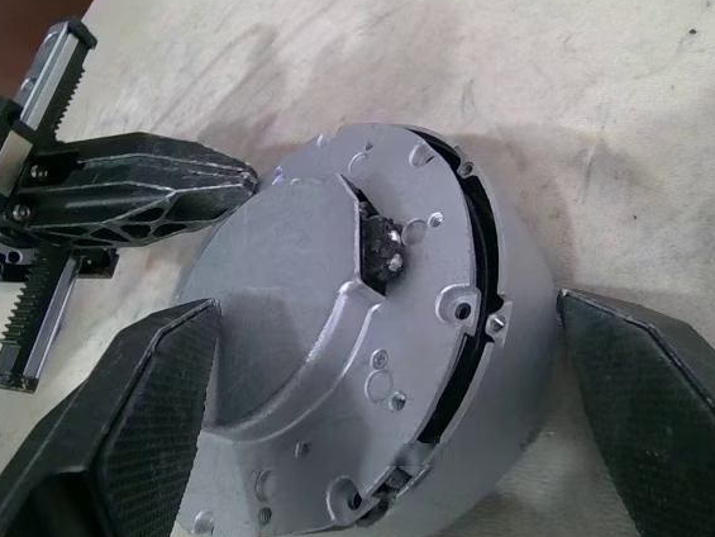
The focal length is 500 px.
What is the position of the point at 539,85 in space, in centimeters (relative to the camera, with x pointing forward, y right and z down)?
(12.9, 4.7, -4.7)

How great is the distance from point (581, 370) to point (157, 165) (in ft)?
0.374

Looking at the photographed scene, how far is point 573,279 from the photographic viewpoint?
0.105 metres

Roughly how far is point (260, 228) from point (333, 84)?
0.093 m

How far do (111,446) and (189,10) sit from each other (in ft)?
1.076

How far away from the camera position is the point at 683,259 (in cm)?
9.4

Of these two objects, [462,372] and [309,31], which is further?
[309,31]

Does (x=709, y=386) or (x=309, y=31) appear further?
(x=309, y=31)

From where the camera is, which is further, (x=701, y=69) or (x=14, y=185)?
(x=14, y=185)

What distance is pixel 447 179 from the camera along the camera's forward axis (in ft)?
0.303

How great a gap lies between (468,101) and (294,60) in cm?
10.0

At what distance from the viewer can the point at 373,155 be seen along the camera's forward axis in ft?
0.362

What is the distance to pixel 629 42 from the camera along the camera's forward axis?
11.7cm

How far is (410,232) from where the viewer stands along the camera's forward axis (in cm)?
9.4

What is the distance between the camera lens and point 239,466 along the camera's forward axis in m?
0.097

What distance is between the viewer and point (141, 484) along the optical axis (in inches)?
2.57

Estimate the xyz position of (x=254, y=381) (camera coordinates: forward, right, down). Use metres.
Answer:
(0.096, -0.020, 0.022)
